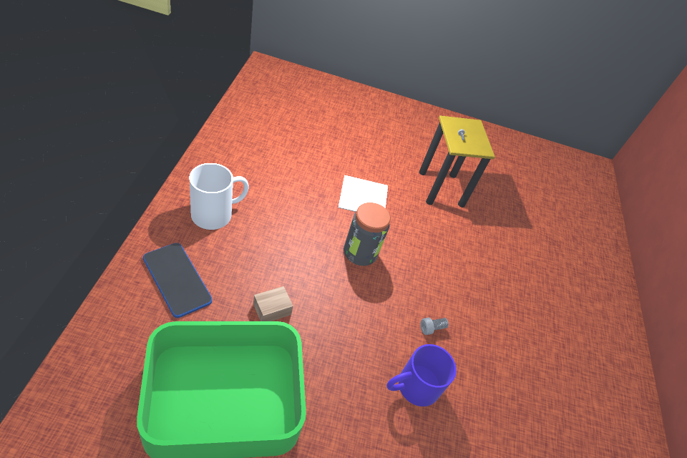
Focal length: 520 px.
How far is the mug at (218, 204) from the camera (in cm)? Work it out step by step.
Actual span ≈ 12.5 cm
Edge pixels: (218, 164), (218, 227)
Span in pixels = 227 - 164 = 63 px
Depth = focal length · actual span / span in pixels = 520 · 12.5 / 63 = 103.2 cm
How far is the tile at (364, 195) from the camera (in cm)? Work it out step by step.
Actual span ≈ 10.3 cm
Edge pixels: (341, 191), (386, 200)
Span in pixels = √((386 - 341)² + (200 - 191)²) = 46 px
Depth = focal length · actual span / span in pixels = 520 · 10.3 / 46 = 116.4 cm
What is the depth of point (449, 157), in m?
1.103
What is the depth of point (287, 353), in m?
0.903
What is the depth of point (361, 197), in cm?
118.4
